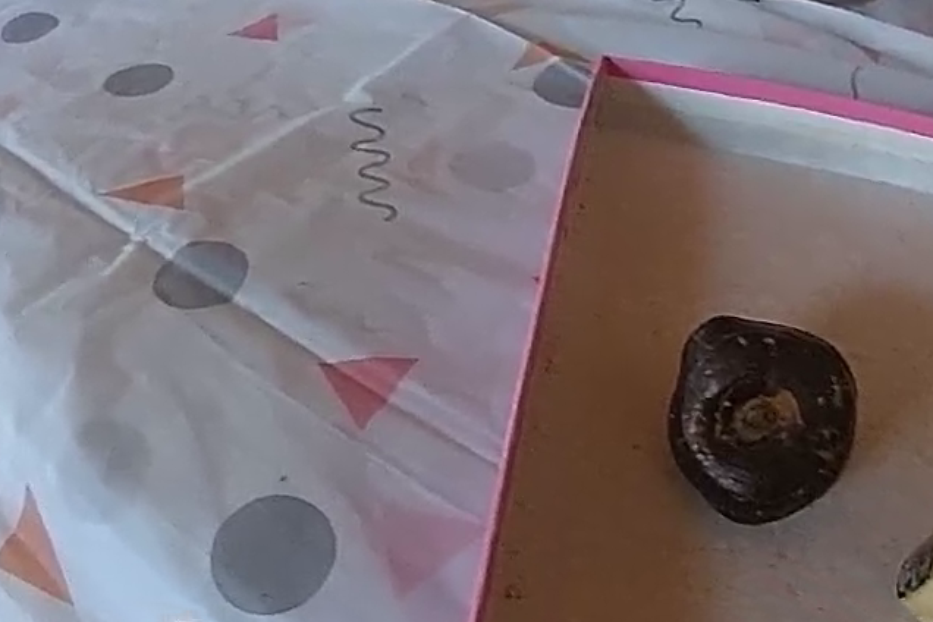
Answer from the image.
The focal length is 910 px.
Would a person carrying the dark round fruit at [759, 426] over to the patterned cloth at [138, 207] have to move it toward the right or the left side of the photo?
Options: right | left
left
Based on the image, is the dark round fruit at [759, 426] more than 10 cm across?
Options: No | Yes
No
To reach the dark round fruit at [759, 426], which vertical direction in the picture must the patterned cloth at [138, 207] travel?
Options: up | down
down
